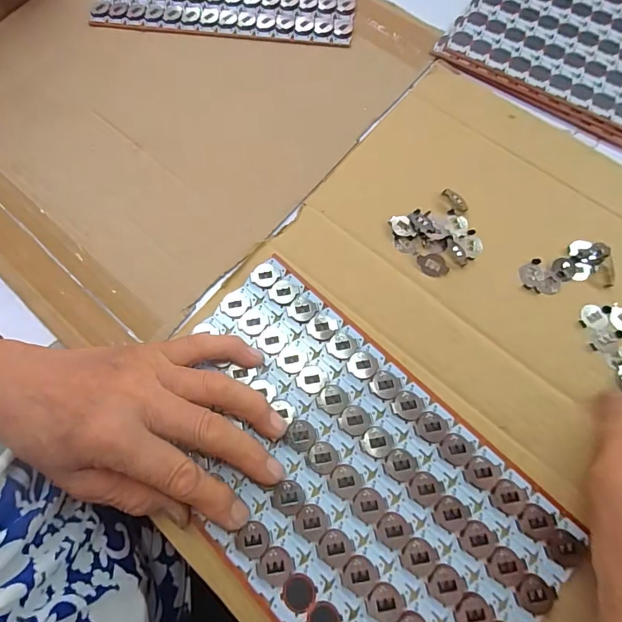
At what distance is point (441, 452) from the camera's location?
0.28m

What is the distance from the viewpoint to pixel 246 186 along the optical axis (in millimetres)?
437

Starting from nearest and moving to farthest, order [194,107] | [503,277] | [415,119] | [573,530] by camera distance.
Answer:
[573,530] < [503,277] < [415,119] < [194,107]

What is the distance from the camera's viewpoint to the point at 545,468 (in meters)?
0.28

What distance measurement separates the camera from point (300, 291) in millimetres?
302

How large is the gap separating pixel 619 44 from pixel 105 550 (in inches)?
22.40

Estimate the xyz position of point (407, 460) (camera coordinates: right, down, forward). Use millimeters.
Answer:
(56, 88, 276)

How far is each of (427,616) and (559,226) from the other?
0.27 meters

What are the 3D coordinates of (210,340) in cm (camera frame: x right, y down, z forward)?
(-6.6, 1.8, 27.2)

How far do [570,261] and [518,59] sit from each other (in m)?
0.19

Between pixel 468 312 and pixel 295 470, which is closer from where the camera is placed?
pixel 295 470

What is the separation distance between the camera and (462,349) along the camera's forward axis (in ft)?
0.99

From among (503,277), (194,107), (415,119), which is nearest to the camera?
(503,277)

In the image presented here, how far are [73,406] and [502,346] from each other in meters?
0.27

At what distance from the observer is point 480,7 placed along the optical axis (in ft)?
1.25

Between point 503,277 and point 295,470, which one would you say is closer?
point 295,470

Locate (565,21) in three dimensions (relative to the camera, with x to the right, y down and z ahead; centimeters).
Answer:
(22.9, -26.4, 38.0)

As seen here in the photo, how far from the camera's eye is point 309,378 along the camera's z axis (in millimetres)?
285

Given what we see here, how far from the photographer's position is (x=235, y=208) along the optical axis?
0.45 metres

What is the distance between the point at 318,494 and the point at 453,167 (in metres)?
0.26

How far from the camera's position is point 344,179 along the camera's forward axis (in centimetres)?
32.9

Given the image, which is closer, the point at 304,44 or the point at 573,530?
the point at 573,530

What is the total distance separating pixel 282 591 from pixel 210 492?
0.07 metres
